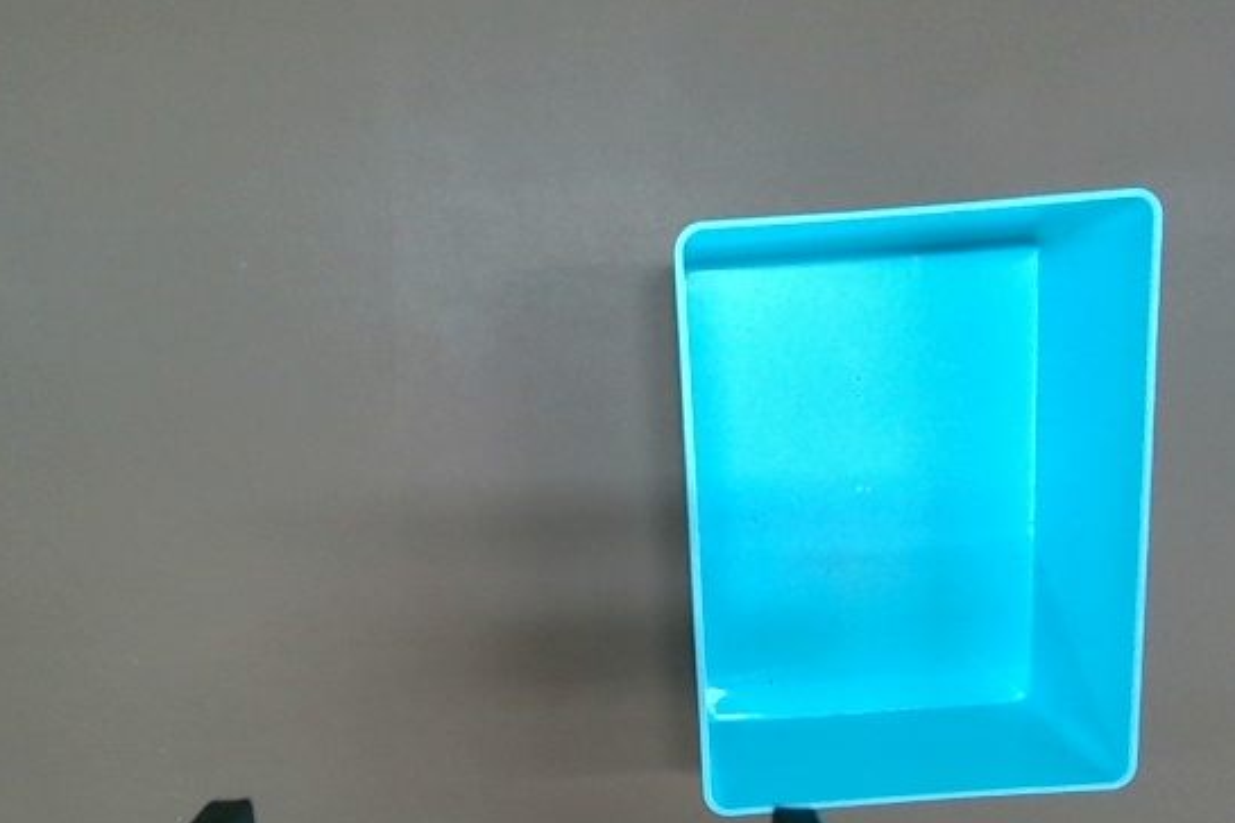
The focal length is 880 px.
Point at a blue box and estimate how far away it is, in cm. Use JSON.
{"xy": [914, 508], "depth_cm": 55.5}
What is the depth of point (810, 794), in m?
0.499
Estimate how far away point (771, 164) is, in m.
0.520
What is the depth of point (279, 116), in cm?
51.8
